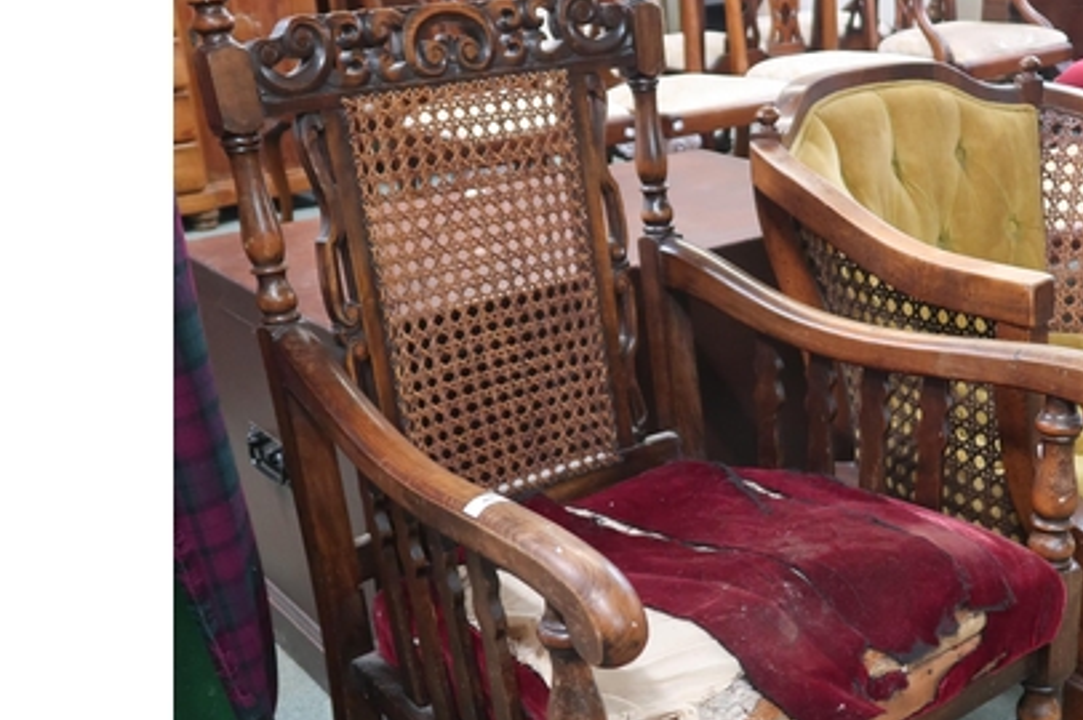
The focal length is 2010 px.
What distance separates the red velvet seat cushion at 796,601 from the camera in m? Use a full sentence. The range from the camera to the red velvet seat cushion at 796,601 is 1.80 meters.
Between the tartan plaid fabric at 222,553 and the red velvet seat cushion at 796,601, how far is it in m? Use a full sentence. From the red velvet seat cushion at 796,601 to the tartan plaid fabric at 222,553 it is 0.65 meters.
